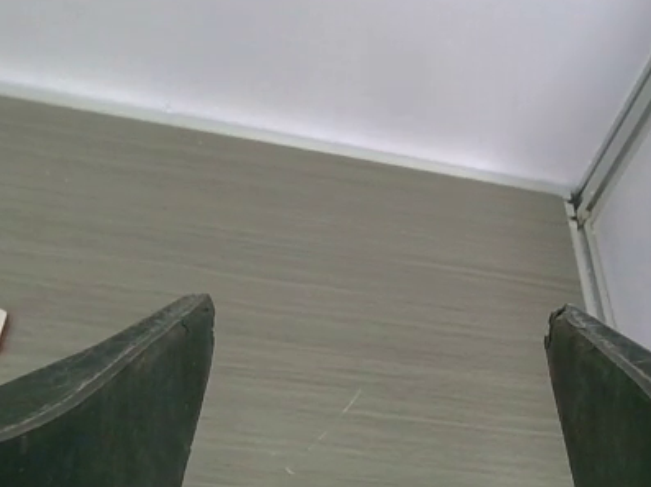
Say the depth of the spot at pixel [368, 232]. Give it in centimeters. 67.1 centimeters
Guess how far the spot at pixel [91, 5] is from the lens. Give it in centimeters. 69.6 centimeters
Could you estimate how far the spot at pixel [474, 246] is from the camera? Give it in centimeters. 67.6 centimeters
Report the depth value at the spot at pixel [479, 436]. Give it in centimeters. 53.5 centimeters
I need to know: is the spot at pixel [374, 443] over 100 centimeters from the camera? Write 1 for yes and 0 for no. 0
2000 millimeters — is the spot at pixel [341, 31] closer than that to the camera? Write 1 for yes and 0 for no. 1
